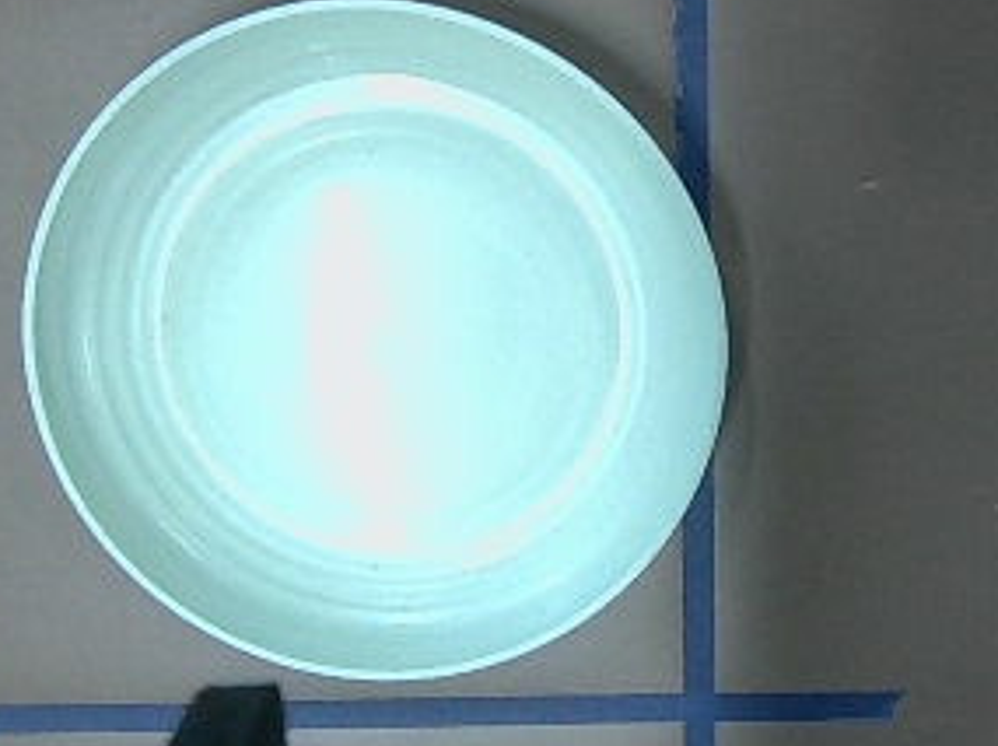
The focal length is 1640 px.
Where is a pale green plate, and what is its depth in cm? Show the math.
Position in the image: (376, 299)
Edges: (126, 91), (621, 586)
Size in the image = √((621 - 126)² + (586 - 91)²) = 700 px
Real size ≈ 19.6 cm
Depth = focal length · real size / size in the image = 1640 · 19.6 / 700 = 45.9 cm
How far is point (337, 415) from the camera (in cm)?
47.8
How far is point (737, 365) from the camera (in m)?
0.48
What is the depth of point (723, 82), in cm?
46.2
